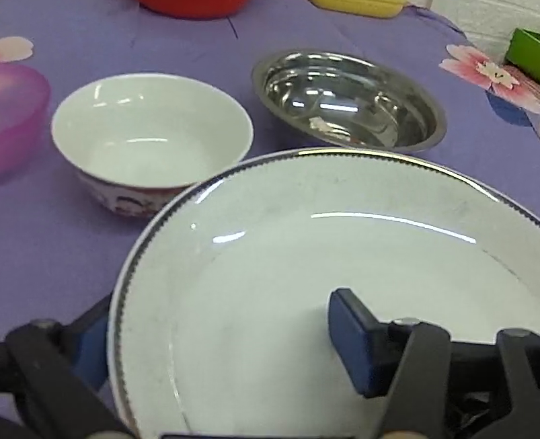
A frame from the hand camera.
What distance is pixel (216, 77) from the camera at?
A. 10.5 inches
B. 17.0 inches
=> B.
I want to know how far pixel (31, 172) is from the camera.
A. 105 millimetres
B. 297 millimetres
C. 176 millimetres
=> B.
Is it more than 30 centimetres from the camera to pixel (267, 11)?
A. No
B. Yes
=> B.
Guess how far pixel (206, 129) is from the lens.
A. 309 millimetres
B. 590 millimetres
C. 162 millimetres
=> A.
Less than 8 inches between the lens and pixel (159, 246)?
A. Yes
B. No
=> A.
